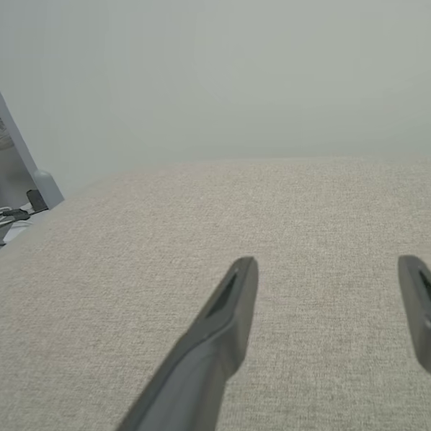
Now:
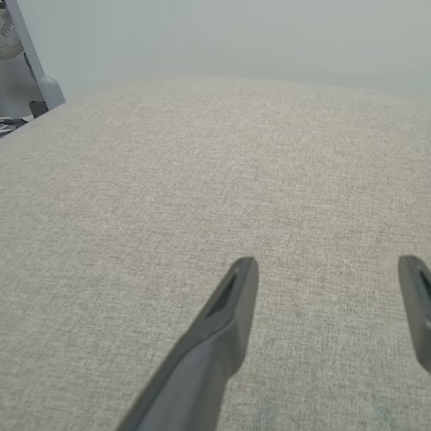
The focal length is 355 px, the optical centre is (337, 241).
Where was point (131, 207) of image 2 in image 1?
[113, 339]
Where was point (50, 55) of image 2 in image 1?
[42, 150]
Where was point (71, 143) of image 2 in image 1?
[55, 262]
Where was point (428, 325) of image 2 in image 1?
on the gripper
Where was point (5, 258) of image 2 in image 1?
out of view
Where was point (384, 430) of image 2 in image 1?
out of view
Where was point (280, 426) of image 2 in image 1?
out of view
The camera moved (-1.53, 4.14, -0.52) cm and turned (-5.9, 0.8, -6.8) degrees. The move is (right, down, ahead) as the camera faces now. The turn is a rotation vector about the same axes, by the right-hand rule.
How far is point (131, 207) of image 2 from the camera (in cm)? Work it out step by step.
Match in image 1: (113, 339)
Lens distortion: small
Corrected for the turn = (113, 339) rotated by (5.9, -0.8, 6.8) degrees = (103, 274)
Disparity in y = 274 - 207 = 67 px
Pixels from centre = 274 - 241 = 33 px
Depth = (focal length * move down - pixels from centre * move ahead) / disparity = (355 * 4.14 - 33 * (-0.52)) / 67 = (1469.7 - (-17.16)) / 67 = 1486.86 / 67 = 22.2 cm
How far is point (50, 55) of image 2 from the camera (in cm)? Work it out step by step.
Match in image 1: (42, 150)
Lens distortion: too large to triangulate
Estimated depth ≈ 69.7 cm
